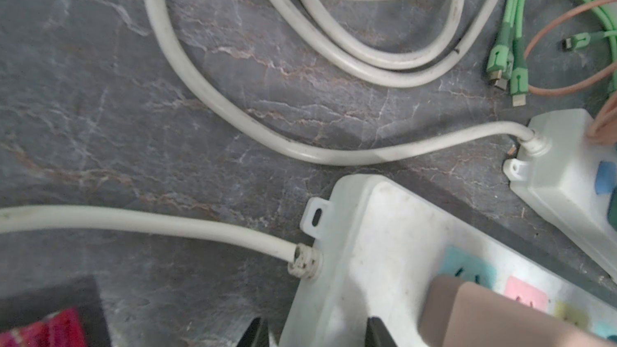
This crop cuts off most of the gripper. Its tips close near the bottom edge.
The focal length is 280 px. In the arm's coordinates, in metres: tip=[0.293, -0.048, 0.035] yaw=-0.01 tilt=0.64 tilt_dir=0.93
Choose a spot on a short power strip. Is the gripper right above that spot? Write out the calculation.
Short power strip: pixel (389, 240)
Where the gripper would land: (312, 334)
Error right in the image ~ 0.029 m
Error up in the image ~ 0.030 m
Image right, in the arm's axes = (cos(yaw), sin(yaw)) = (cos(-0.01), sin(-0.01)) = (1.000, -0.010)
Image up, in the arm's axes = (-sin(yaw), cos(yaw)) = (0.010, 1.000)
Move = error right * image right + error up * image up = 0.029 * (1.000, -0.010) + 0.030 * (0.010, 1.000) = (0.029, 0.030) m
Target = tip + move = (0.293, -0.048) + (0.029, 0.030) = (0.322, -0.018) m
Distance to move = sqrt(0.029**2 + 0.030**2) = 0.042 m
Lined up (within 0.02 m)? 0.042 >= 0.02, so no
